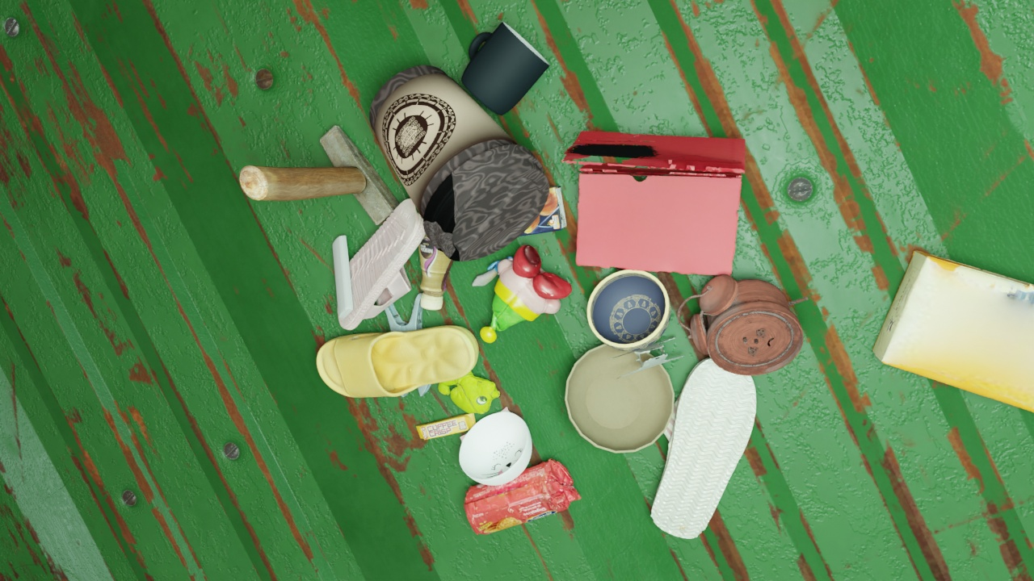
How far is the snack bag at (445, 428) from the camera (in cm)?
115.2
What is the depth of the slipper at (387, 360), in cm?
109.6
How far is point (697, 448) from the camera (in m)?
1.014
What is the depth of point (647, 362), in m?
0.982
